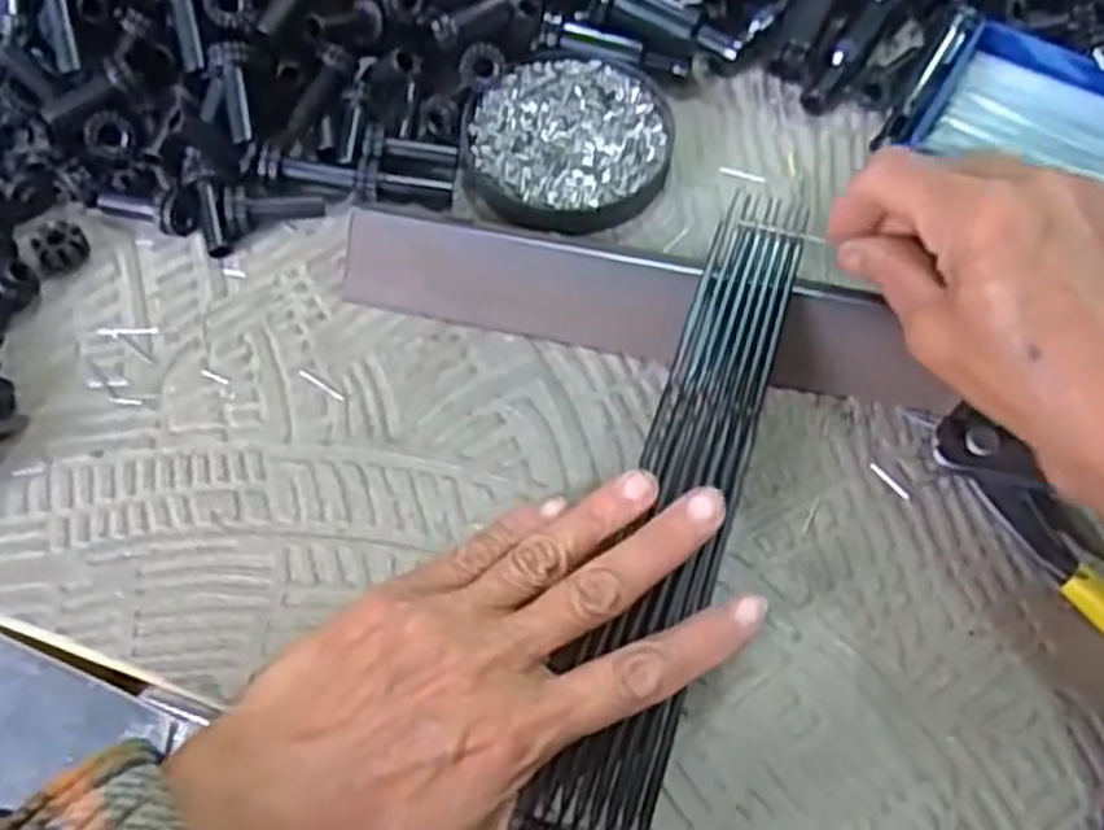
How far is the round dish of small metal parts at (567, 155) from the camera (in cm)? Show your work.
Endpoints: (460, 140), (674, 140)
True size ≈ 8.7 cm
Apparent size = 674 − 460 = 214 px
Focal length ≈ 970 px
Depth = focal length × true size ÷ apparent size = 970 × 8.7 ÷ 214 = 39.4 cm
